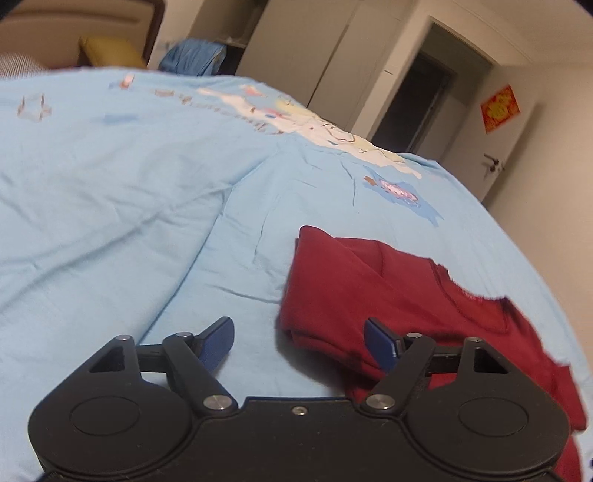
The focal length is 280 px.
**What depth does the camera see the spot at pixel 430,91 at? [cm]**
It's roughly 329.9 cm from the lens.

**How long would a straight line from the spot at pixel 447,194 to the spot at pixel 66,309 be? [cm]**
Just about 111.3 cm.

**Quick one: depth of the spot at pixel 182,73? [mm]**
Close to 1819 mm.

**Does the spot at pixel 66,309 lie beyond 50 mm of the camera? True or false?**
true

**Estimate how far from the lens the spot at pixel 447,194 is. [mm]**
Estimated at 937 mm.

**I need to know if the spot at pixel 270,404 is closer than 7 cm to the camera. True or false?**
true

